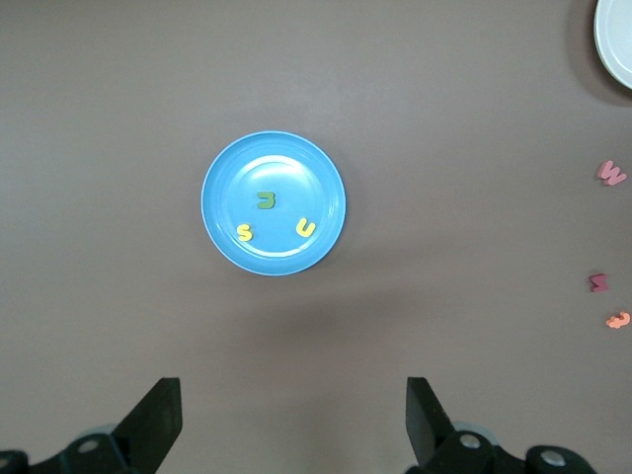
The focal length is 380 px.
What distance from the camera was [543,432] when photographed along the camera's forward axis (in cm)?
60.3

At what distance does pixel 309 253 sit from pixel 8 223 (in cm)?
44.5

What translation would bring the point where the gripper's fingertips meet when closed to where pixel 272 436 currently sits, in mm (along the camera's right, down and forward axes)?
(-65, 252, 447)

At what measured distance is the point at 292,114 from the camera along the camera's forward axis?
525 mm

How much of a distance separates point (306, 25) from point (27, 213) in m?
0.481

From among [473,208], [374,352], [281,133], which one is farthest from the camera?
[374,352]

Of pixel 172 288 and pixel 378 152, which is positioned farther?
pixel 172 288

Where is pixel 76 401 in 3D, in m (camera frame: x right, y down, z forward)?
(-0.387, 0.255, 0.605)

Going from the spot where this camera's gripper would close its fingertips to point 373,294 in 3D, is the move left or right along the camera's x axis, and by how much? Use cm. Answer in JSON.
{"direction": "right", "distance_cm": 9.1}

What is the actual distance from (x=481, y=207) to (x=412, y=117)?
0.162m

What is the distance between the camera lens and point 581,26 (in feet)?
1.641

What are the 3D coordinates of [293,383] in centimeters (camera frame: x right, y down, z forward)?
(-3.9, 22.1, 59.4)

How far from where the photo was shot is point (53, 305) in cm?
57.8

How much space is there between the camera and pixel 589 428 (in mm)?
601

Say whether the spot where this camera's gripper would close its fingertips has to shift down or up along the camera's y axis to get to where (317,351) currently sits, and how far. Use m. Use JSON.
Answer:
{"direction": "down", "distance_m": 0.105}

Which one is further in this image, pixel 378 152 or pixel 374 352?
pixel 374 352

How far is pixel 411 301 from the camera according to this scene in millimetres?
568

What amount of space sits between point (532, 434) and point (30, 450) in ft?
2.667

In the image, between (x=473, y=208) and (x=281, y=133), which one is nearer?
(x=281, y=133)

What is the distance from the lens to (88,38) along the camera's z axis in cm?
51.2

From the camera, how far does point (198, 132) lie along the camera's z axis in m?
0.531

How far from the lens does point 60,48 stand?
51.5 cm

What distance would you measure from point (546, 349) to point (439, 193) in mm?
294

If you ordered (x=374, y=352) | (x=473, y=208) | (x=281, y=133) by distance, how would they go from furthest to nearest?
(x=374, y=352) → (x=473, y=208) → (x=281, y=133)

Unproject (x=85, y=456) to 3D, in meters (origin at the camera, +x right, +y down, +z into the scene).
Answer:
(-0.061, 0.056, 0.099)

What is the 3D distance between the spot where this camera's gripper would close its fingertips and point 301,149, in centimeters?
40.5

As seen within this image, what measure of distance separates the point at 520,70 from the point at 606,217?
0.799 feet
